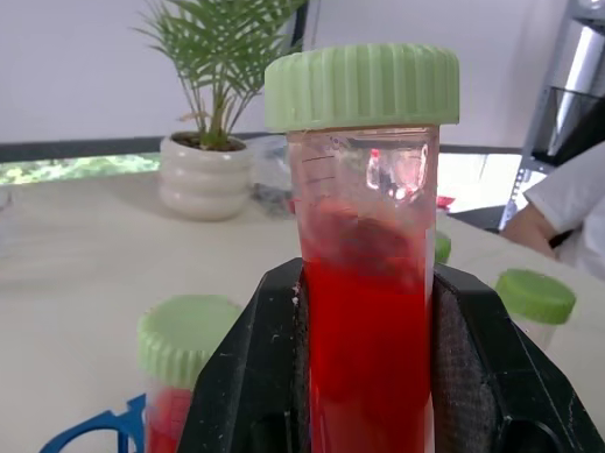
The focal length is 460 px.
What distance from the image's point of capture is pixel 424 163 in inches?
3.04

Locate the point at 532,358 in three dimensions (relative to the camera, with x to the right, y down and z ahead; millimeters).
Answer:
(32, 19, 63)

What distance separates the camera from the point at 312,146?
0.260 ft

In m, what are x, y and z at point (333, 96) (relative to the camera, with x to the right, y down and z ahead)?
(0.005, -0.020, 0.072)

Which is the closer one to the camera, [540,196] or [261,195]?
[261,195]

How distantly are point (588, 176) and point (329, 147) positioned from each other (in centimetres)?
94.8

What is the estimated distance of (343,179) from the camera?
79 mm

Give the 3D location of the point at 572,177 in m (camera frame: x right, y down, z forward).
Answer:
(0.527, -0.096, 0.872)

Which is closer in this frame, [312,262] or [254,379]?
[254,379]

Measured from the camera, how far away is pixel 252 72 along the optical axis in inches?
18.86

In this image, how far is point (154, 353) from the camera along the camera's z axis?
5.24 inches

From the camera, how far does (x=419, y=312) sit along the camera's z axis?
0.082 meters

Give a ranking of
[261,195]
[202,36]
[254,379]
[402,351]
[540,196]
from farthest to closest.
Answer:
[540,196], [261,195], [202,36], [402,351], [254,379]

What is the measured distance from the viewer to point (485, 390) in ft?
0.198

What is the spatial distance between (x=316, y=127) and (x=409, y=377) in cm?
4.8

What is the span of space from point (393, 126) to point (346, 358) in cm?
4.2

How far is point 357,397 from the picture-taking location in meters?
0.084

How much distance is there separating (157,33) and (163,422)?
15.98 inches

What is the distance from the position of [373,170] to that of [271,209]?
51.1cm

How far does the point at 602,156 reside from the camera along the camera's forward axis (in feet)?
2.768

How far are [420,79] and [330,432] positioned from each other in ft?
0.221

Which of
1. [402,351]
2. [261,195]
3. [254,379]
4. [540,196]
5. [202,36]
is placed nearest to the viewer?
[254,379]

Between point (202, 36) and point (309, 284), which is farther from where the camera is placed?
point (202, 36)
